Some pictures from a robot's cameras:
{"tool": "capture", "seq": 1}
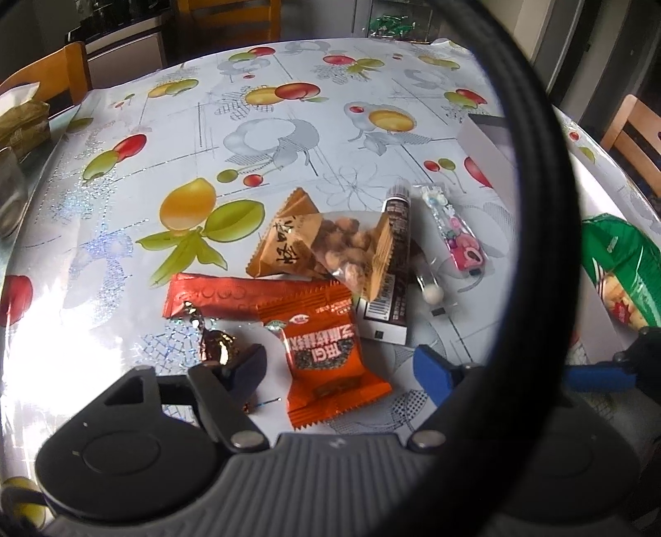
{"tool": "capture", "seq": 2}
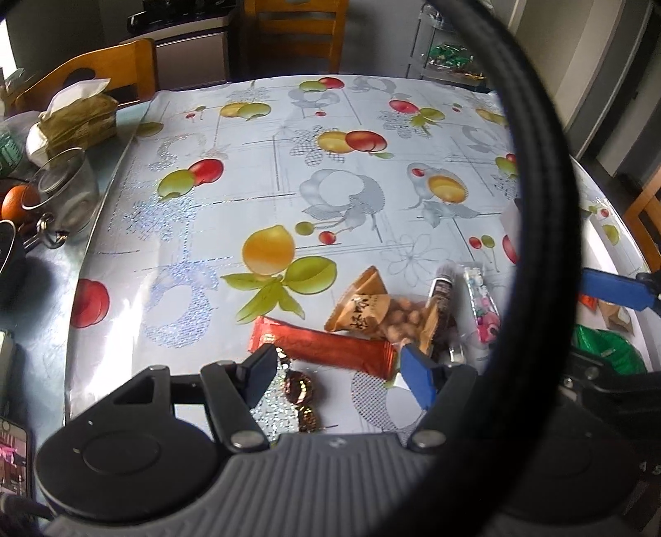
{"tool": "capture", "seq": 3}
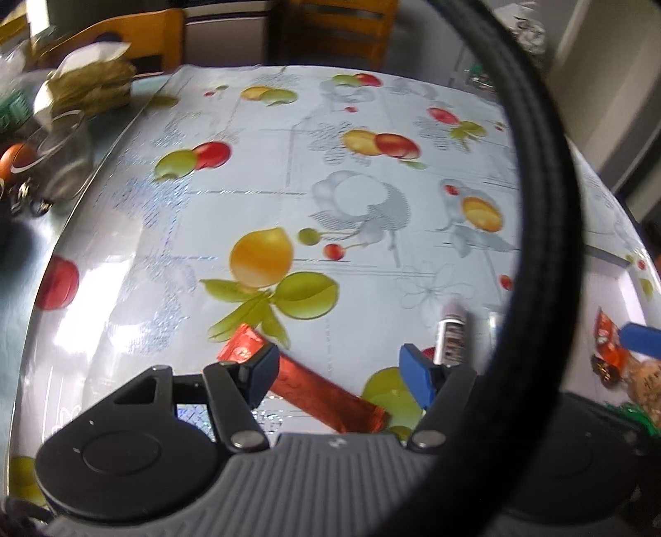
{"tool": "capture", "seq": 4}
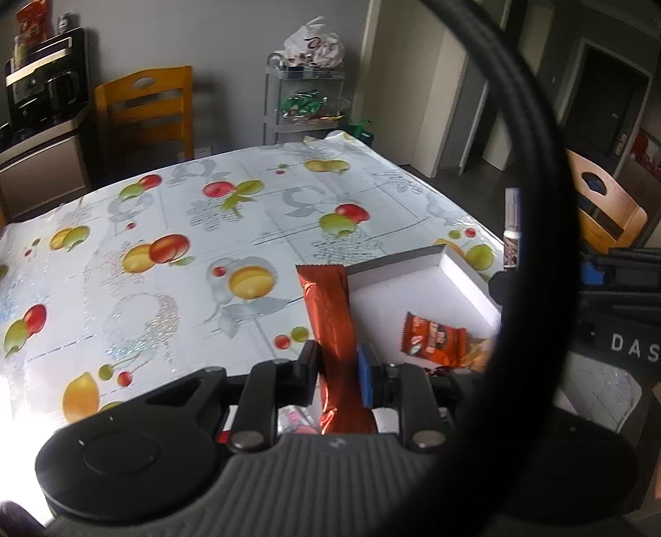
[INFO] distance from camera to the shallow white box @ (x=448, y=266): 40.1 cm
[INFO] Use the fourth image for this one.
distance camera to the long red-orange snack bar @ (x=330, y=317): 16.9 cm
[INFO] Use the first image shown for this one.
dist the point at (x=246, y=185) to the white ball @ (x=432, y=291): 17.7 cm
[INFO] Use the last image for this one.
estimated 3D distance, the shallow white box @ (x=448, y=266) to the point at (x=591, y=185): 77.0 cm
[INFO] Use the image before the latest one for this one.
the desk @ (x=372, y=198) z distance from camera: 30.7 cm
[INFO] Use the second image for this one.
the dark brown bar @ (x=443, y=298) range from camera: 27.1 cm
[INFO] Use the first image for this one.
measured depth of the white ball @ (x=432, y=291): 19.3 cm
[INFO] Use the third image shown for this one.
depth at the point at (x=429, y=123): 41.9 cm
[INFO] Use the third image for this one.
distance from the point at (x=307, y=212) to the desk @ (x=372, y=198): 7.1 cm
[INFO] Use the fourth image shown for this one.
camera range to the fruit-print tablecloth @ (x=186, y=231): 40.7 cm
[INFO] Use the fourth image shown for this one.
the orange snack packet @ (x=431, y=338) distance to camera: 30.3 cm
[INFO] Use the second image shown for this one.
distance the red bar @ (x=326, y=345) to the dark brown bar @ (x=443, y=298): 11.6 cm
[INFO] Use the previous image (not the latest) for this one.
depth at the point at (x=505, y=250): 29.8 cm
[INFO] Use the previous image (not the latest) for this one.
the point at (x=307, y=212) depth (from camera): 28.5 cm
